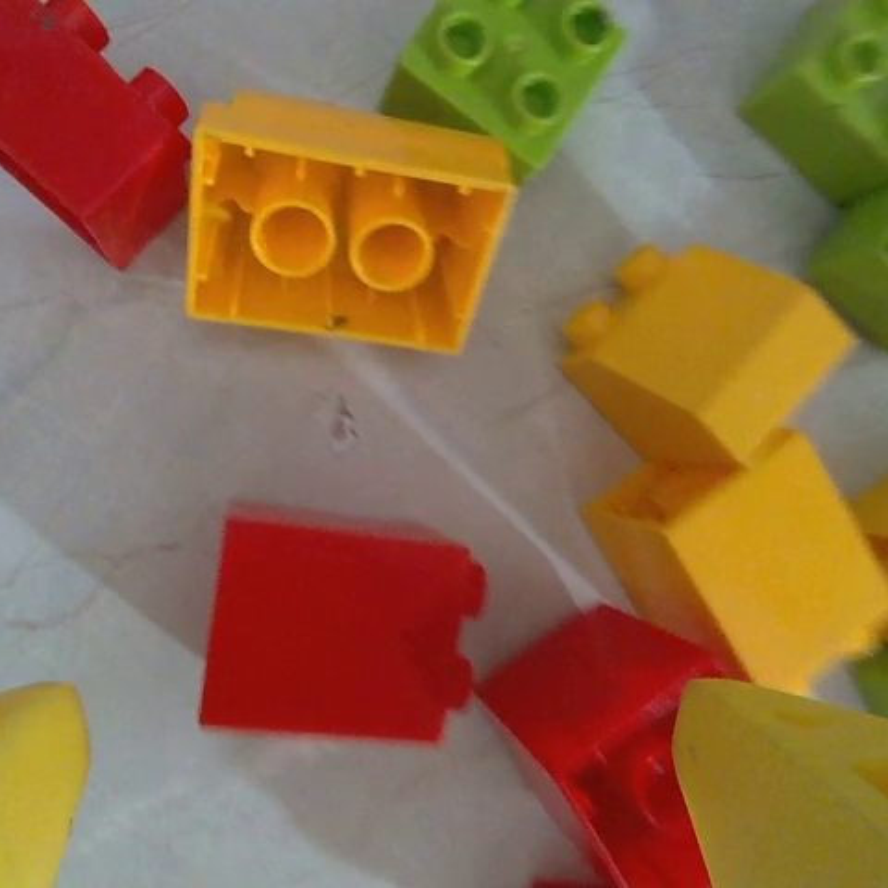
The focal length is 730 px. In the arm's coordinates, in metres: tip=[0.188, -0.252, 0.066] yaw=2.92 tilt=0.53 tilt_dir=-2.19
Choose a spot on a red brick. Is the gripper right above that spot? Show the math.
Red brick: at (335, 629)
Where the gripper would land: (353, 681)
Error right in the picture ~ -0.003 m
Error up in the picture ~ 0.008 m
Picture right, in the arm's axes = (cos(yaw), sin(yaw)) = (cos(2.92), sin(2.92)) = (-0.976, 0.220)
Picture up, in the arm's axes = (-sin(yaw), cos(yaw)) = (-0.220, -0.976)
Move = error right * picture right + error up * picture up = -0.003 * (-0.976, 0.220) + 0.008 * (-0.220, -0.976) = (0.001, -0.008) m
Target = tip + move = (0.188, -0.252) + (0.001, -0.008) = (0.189, -0.260) m
Distance to move = sqrt(0.001**2 + (-0.008)**2) = 0.008 m
Lined up (within 0.02 m)? 0.008 < 0.02, so yes
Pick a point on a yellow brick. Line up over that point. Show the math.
Yellow brick: at (746, 555)
Where the gripper would land: (353, 681)
Error right in the picture ~ 0.068 m
Error up in the picture ~ 0.016 m
Picture right, in the arm's axes = (cos(yaw), sin(yaw)) = (cos(2.92), sin(2.92)) = (-0.976, 0.220)
Picture up, in the arm's axes = (-sin(yaw), cos(yaw)) = (-0.220, -0.976)
Move = error right * picture right + error up * picture up = 0.068 * (-0.976, 0.220) + 0.016 * (-0.220, -0.976) = (-0.070, -0.001) m
Target = tip + move = (0.188, -0.252) + (-0.070, -0.001) = (0.118, -0.253) m
Distance to move = sqrt((-0.070)**2 + (-0.001)**2) = 0.070 m
Lined up already (within 0.02 m)? 0.070 >= 0.02, so no
